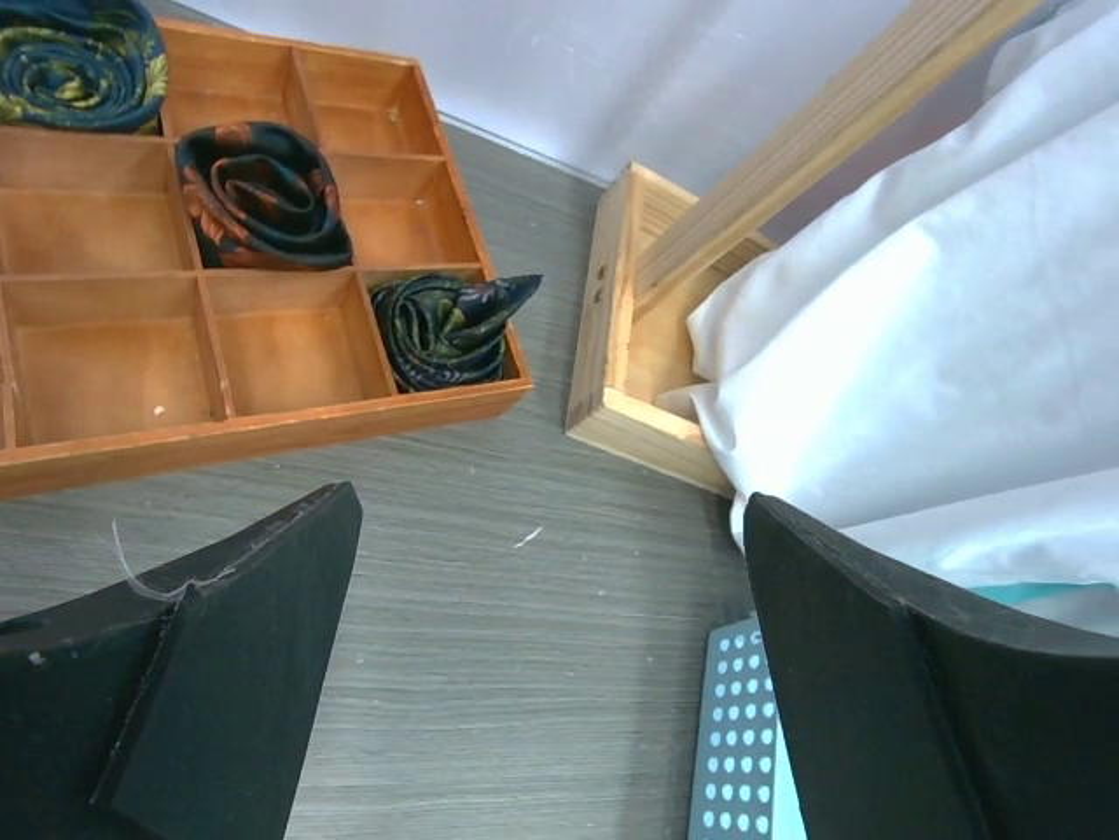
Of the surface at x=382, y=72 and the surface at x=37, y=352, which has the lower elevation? the surface at x=37, y=352
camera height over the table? 38.6 centimeters
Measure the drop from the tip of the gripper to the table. 26.0 centimeters
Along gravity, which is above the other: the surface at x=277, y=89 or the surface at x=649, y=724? the surface at x=277, y=89
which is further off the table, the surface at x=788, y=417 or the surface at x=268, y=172 the surface at x=788, y=417
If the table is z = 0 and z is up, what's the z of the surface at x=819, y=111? 22.6 centimeters
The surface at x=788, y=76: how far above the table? 14.7 centimeters
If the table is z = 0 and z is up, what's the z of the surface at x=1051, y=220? 25.2 centimeters
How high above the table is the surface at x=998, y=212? 23.2 centimeters
